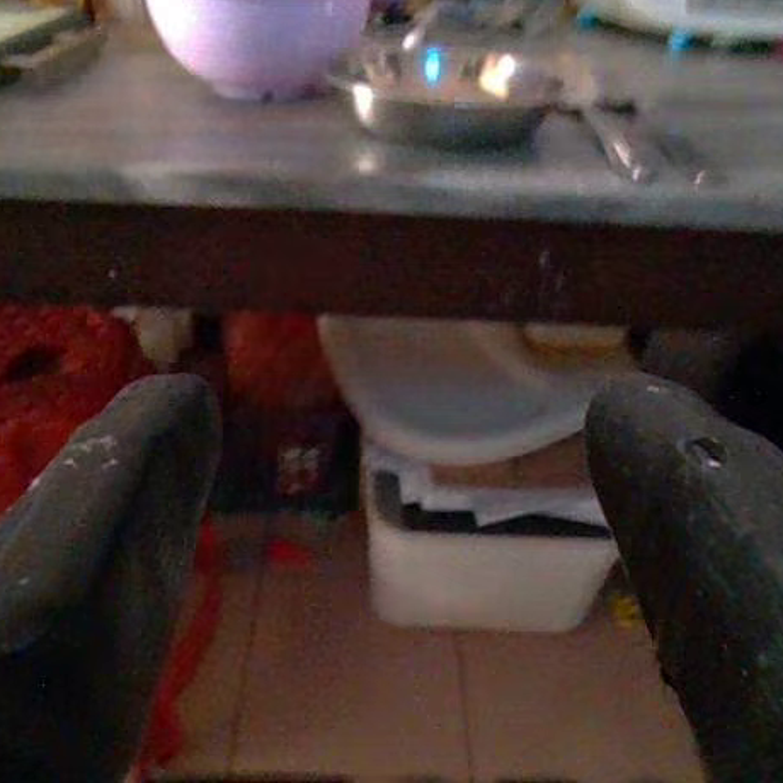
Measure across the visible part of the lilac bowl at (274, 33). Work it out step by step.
Actual size: about 11.8 cm
Edges: (157, 33), (361, 33)
Size in the image = 361 - 157 = 204 px
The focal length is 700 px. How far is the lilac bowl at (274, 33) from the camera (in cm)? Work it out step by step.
Distance from the camera = focal length * actual size / size in the image = 700 * 11.8 / 204 = 40.5 cm
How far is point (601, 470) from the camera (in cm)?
9.6
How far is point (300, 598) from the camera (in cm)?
92.9
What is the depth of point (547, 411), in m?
0.782
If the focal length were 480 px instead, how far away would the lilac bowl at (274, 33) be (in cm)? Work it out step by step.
Distance from the camera = focal length * actual size / size in the image = 480 * 11.8 / 204 = 27.8 cm
